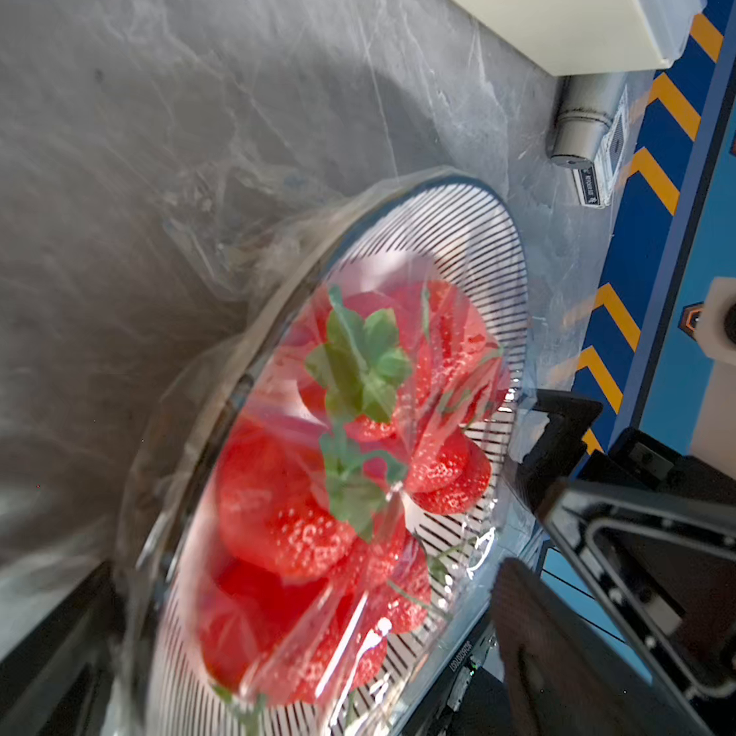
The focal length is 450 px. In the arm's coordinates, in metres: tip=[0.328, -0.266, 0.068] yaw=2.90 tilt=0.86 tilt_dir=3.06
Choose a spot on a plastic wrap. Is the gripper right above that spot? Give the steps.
Plastic wrap: at (315, 635)
Spot straight below the gripper: (294, 568)
Error right in the image ≈ 0.004 m
Error up in the image ≈ -0.020 m
Image right, in the arm's axes = (cos(yaw), sin(yaw)) = (cos(2.90), sin(2.90)) = (-0.971, 0.239)
Image up, in the arm's axes = (-sin(yaw), cos(yaw)) = (-0.239, -0.971)
Move = error right × image right + error up × image up = 0.004 × (-0.971, 0.239) + (-0.020) × (-0.239, -0.971) = (0.001, 0.020) m
Target = tip + move = (0.328, -0.266) + (0.001, 0.020) = (0.329, -0.246) m
Length of the move = √(0.001² + 0.020²) = 0.02002 m
Lined up (within 0.02 m)? 0.02002 ≥ 0.02, so no
